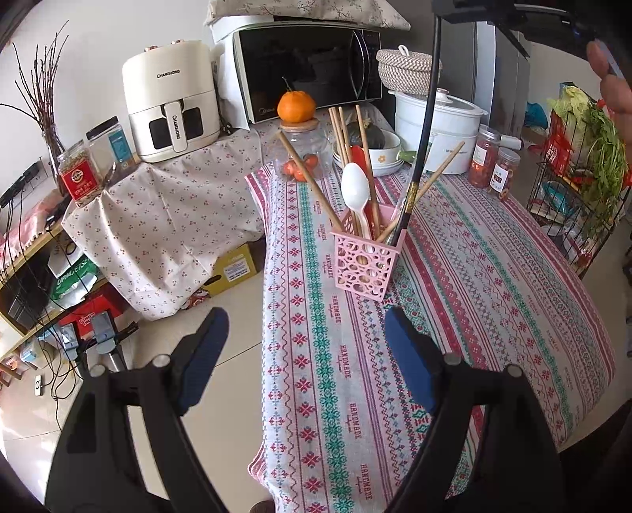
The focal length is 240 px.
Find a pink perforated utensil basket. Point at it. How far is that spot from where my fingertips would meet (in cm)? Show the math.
Where the fingertips would meet: at (304, 311), depth ~ 13.1 cm
Pink perforated utensil basket: at (363, 264), depth ~ 26.8 cm
Forward = object depth - fingertip depth = 26.8 - 13.1 = 13.7 cm
Right of the fingertips ~ 6.5 cm
Down from the fingertips ~ -1.6 cm
Total distance = sqrt(forward**2 + right**2 + down**2) = sqrt(13.7**2 + 6.5**2 + (-1.6)**2) = 15.2 cm
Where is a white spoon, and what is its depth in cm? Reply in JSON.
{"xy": [354, 184], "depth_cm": 23.3}
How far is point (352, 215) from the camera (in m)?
0.28
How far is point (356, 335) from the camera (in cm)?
26.5
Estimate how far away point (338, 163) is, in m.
0.52
